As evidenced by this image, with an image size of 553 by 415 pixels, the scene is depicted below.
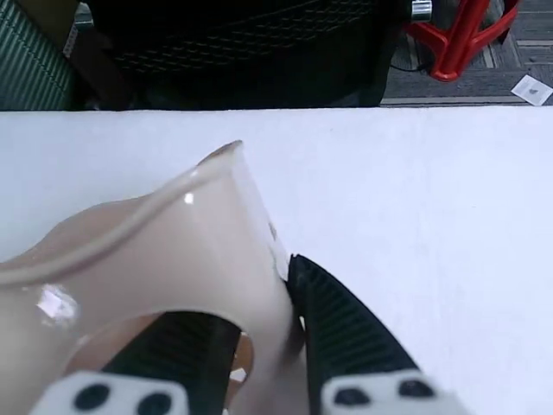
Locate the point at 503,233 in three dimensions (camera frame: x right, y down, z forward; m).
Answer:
(0.161, 0.019, 0.289)

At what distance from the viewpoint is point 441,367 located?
0.255 meters

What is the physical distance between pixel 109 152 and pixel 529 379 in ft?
1.171

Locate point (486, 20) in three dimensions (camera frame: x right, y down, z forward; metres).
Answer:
(0.684, -0.636, 1.325)

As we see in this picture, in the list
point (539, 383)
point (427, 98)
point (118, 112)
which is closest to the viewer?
point (539, 383)

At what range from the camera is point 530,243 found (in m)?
0.284

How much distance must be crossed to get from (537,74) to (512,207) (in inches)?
48.23

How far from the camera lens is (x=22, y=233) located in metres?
0.312

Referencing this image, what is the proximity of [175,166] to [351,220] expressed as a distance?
15.3cm

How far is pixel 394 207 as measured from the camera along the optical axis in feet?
0.991

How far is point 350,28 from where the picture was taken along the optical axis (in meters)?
0.591

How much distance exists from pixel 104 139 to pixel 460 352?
32.7 cm

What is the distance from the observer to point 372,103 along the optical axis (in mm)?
708

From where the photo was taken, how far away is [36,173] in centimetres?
33.3

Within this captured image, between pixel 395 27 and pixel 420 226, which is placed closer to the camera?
pixel 420 226

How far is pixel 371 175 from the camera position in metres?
0.315

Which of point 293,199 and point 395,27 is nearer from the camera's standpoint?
point 293,199
